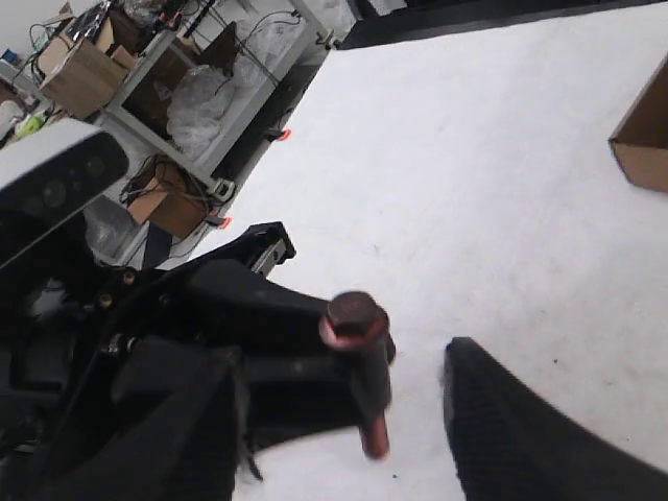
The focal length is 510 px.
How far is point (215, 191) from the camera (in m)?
2.364
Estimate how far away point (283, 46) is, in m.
2.498
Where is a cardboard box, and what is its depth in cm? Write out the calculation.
Pixel: (174, 213)
Edge pixels: (143, 175), (186, 236)
Apparent span = √((186 − 143)² + (236 − 175)²) = 75 px
Actual span ≈ 33.8 cm
Depth = focal length × actual span ÷ apparent span = 510 × 33.8 ÷ 75 = 229.8 cm
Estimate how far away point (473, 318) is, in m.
0.389
